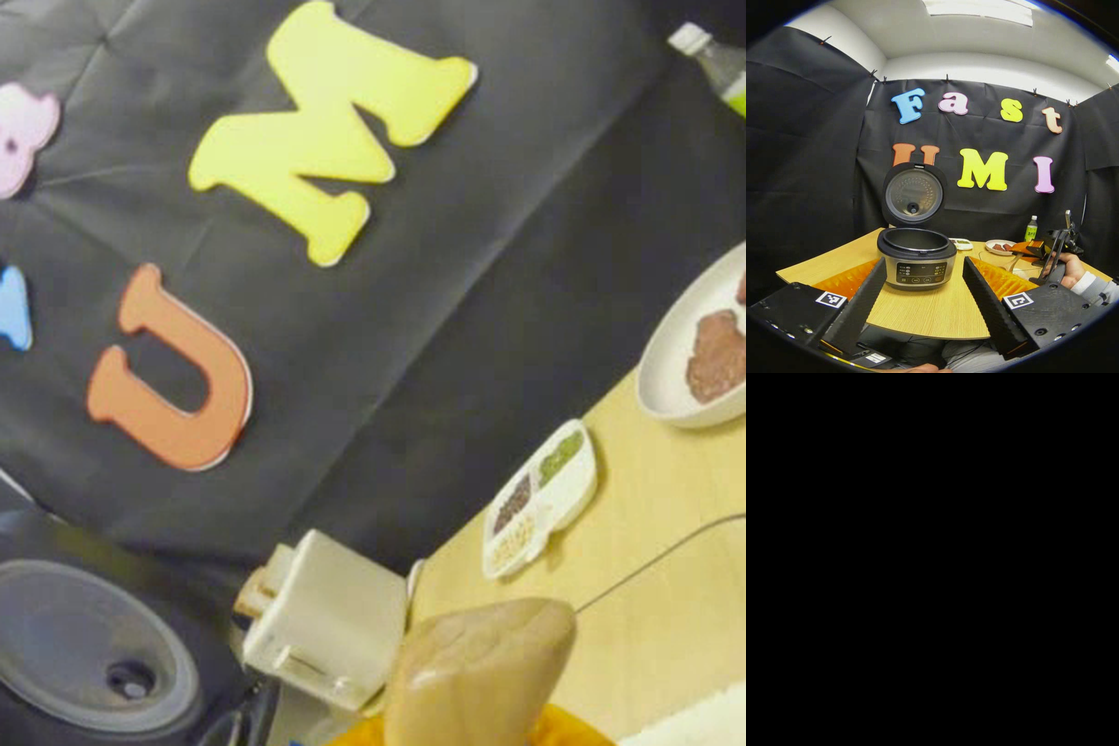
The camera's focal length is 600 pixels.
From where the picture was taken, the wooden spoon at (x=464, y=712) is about 76 mm away.
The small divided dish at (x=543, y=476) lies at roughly 567 mm from the camera.
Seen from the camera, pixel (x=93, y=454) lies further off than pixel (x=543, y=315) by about 294 mm.
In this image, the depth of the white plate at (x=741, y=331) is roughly 419 mm.
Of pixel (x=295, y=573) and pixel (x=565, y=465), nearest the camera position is pixel (x=565, y=465).
